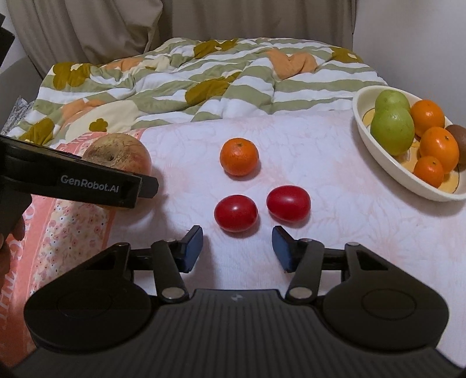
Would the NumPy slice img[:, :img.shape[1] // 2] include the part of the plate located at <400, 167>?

no

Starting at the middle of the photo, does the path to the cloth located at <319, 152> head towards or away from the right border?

towards

